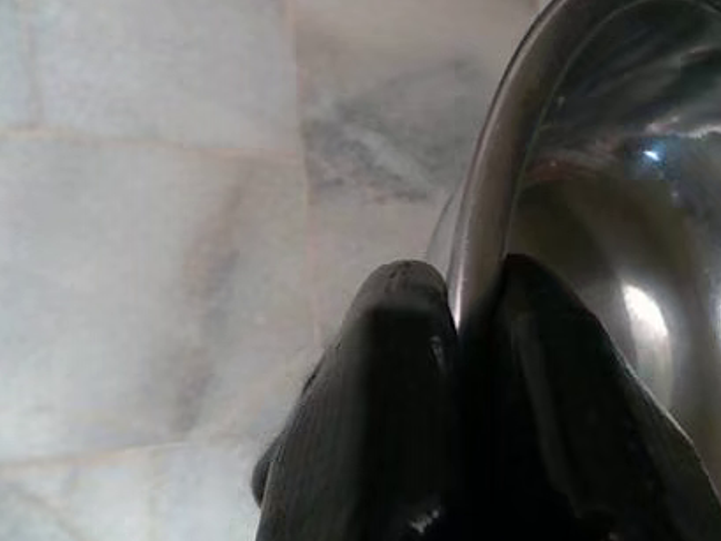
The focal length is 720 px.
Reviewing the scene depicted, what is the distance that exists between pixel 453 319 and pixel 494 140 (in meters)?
0.028

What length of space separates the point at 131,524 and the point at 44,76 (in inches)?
15.95

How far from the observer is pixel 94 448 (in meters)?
0.639

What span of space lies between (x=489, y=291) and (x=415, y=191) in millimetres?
608

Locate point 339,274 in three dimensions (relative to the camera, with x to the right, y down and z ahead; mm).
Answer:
(-19, 3, 672)

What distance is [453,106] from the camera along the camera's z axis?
69.7 centimetres

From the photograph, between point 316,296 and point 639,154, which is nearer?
point 639,154

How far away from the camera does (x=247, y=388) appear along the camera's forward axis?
0.656 meters

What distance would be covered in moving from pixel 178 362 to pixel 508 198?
1.955 ft

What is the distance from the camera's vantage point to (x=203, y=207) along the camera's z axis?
2.172ft

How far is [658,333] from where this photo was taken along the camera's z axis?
0.187 metres

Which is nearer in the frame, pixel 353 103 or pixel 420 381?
pixel 420 381

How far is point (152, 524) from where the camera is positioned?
0.641 m

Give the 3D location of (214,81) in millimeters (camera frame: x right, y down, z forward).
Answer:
(-137, -177, 670)

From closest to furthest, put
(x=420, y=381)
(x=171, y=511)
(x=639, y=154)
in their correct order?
(x=420, y=381) < (x=639, y=154) < (x=171, y=511)

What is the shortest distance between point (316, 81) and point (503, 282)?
62.6cm

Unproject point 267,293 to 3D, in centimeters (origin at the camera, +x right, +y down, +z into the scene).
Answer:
(-8.5, 2.1, 66.3)

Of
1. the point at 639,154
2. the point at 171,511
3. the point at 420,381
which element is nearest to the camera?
the point at 420,381

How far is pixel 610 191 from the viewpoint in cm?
17.5

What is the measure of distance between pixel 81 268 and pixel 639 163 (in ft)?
1.863

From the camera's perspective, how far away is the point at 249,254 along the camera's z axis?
0.663m

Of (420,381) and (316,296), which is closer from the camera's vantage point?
(420,381)

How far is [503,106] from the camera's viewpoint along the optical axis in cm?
9.5
